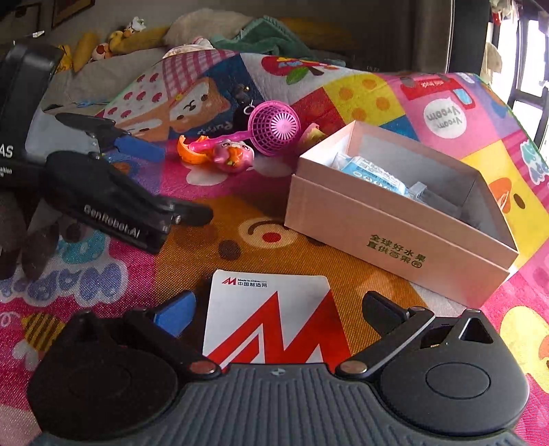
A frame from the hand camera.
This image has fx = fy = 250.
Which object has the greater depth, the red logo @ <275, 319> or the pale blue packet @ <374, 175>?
the pale blue packet
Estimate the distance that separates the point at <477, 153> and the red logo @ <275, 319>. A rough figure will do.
41 cm
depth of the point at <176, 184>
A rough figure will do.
27 cm
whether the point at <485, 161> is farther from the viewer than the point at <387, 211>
yes
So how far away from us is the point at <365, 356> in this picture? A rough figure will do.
6 cm
